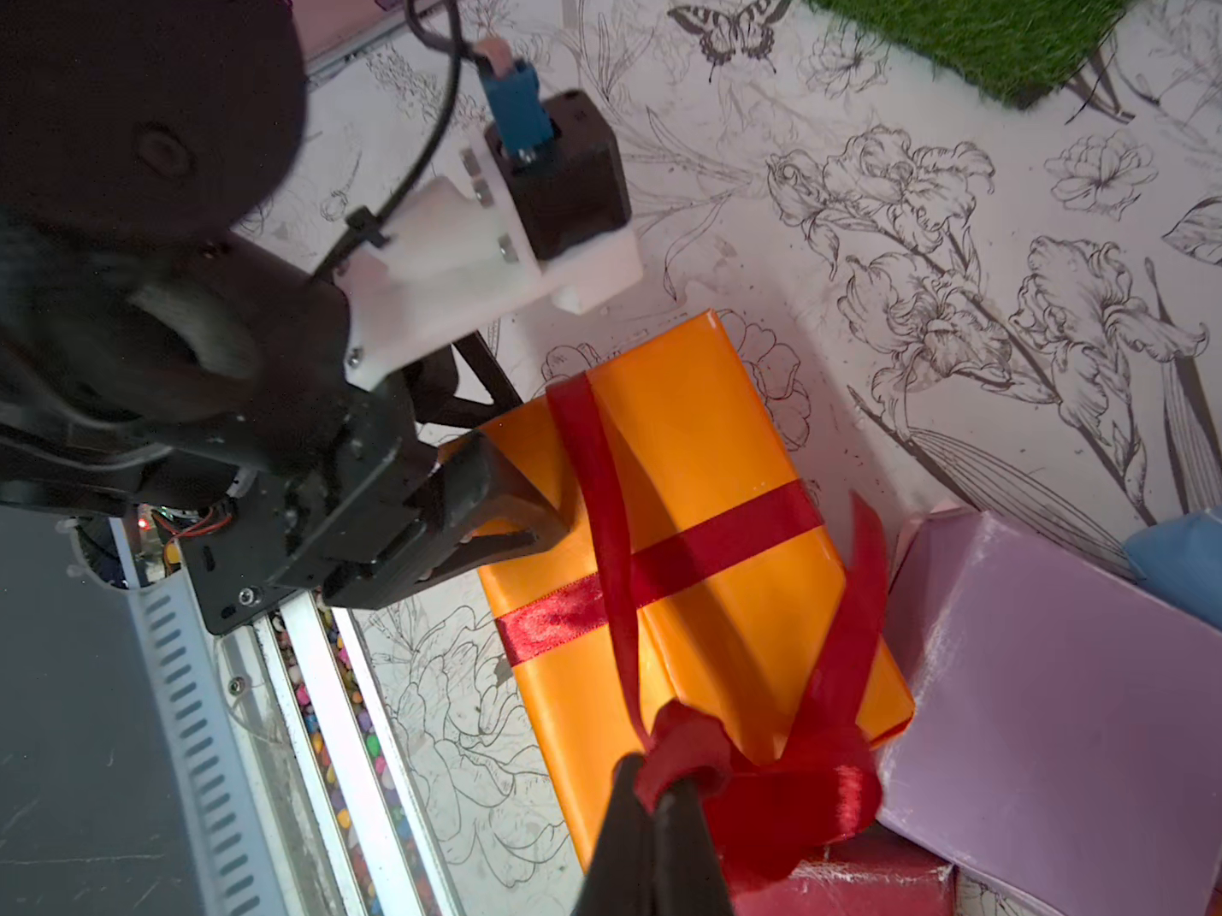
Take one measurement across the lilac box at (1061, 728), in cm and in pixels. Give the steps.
True size: about 13.2 cm
Endpoints: (980, 881), (1137, 588)
Apparent size = sqrt((1137 - 980)^2 + (881 - 588)^2) = 332 px
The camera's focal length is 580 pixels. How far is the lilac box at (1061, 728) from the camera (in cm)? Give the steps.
Depth = focal length * true size / apparent size = 580 * 13.2 / 332 = 23.1 cm
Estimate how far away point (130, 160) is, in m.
0.073
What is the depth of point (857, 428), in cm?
34.9
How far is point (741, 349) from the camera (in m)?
0.367
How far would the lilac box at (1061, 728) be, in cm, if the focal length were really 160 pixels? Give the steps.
Depth = focal length * true size / apparent size = 160 * 13.2 / 332 = 6.4 cm
